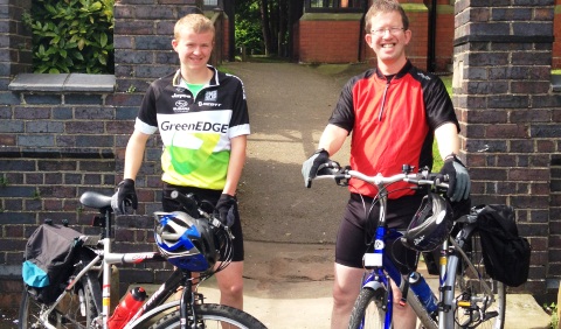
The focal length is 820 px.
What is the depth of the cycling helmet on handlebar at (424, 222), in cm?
345.2
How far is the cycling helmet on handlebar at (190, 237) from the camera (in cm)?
343.4
